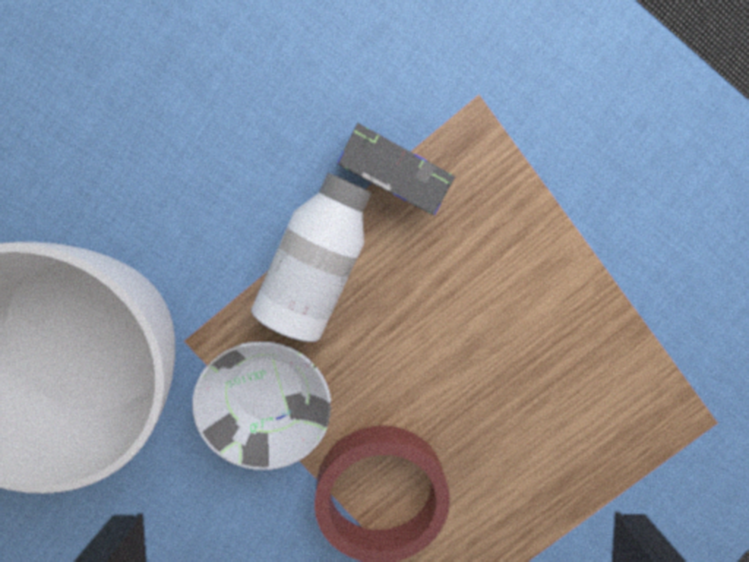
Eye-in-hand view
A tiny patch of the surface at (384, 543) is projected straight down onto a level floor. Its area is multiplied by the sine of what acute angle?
Approx. 1°.
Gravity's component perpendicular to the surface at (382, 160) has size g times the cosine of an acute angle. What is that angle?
Approx. 0°.
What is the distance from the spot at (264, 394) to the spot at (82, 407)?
Approx. 12.2 centimeters.
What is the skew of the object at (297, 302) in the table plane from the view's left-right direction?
Approx. 65°.
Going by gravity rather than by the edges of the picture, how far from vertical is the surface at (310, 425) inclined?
Approx. 36°.
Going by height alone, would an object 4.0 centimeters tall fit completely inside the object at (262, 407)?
No.
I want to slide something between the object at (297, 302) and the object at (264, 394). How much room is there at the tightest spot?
Approx. 1.2 centimeters.
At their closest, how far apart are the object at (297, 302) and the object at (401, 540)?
Approx. 8.2 centimeters.
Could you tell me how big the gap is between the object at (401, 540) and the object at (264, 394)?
Approx. 2.0 centimeters.
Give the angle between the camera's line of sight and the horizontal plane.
Approx. 78°.
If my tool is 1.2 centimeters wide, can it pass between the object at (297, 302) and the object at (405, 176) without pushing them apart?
No.
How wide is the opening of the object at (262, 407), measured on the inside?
Approx. 8.6 centimeters.
